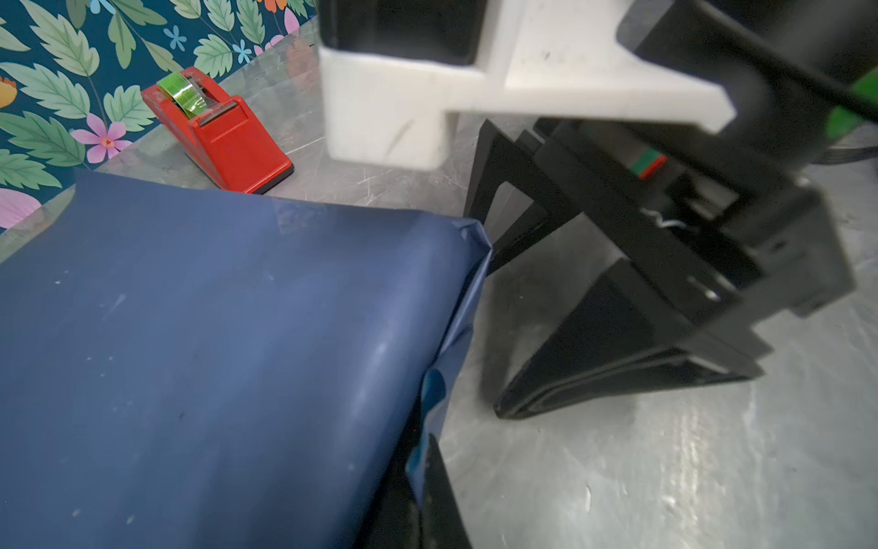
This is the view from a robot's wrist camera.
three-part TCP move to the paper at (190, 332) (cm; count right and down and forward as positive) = -8.2, -2.2, +3.0
